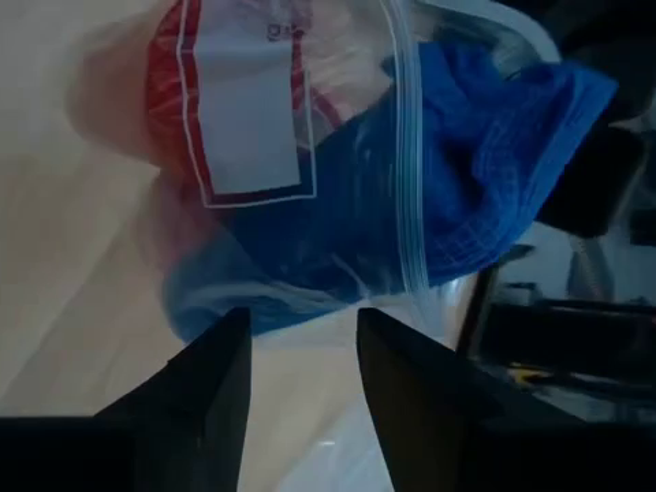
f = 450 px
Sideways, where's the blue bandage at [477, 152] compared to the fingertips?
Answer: It's 0.037 m right.
